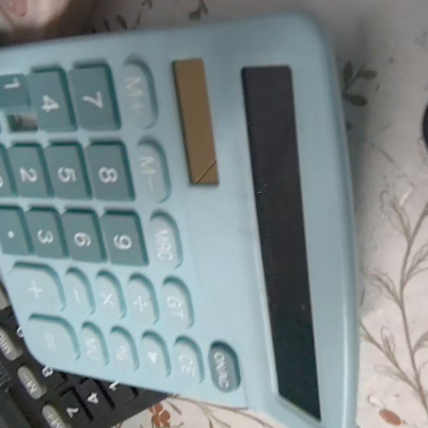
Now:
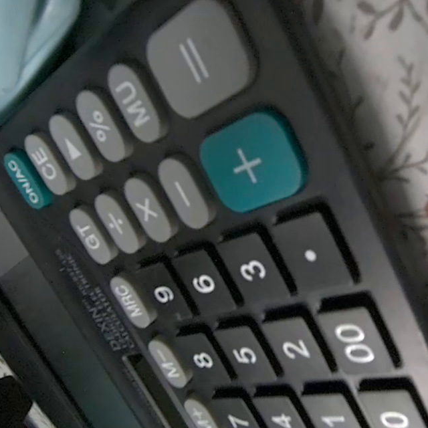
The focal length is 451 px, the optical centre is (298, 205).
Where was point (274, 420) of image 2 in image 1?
[89, 400]
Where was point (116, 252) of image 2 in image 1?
out of view
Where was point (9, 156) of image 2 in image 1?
out of view
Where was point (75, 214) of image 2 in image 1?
out of view
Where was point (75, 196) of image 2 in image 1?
out of view
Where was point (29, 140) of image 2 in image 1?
out of view
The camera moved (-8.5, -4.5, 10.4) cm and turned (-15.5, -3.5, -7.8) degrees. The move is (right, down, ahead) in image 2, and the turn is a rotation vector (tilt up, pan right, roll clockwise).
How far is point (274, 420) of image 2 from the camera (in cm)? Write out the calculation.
Match in image 1: (89, 400)
Lens distortion: small, but non-square pixels can throw off triangulation
Estimated depth ≈ 12.7 cm
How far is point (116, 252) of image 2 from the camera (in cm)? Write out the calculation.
Match in image 1: out of view, so can't triangulate
Estimated depth ≈ 13.0 cm
